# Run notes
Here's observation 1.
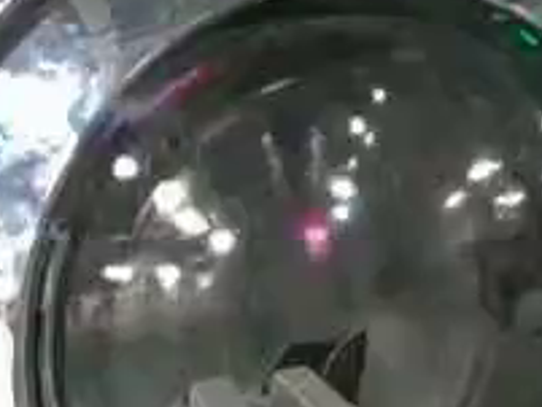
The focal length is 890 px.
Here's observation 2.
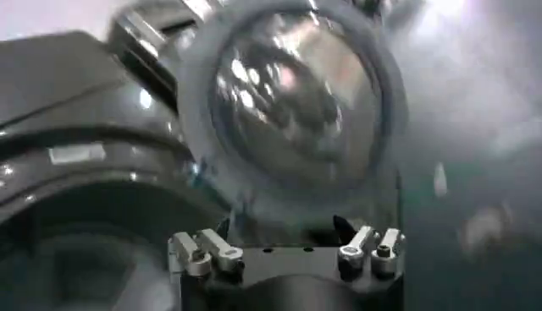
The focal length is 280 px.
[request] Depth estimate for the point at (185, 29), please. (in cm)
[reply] 78.2 cm.
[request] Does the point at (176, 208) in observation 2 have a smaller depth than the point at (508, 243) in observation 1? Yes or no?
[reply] Yes.
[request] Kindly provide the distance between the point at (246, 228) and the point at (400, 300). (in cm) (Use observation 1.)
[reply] 11.4 cm.
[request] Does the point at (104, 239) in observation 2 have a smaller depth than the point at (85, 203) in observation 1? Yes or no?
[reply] Yes.
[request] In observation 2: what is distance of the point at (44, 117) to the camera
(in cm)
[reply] 44.7 cm.
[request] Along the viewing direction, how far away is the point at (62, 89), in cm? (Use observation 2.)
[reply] 49.1 cm.
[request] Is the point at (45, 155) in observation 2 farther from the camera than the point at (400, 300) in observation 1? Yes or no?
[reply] No.
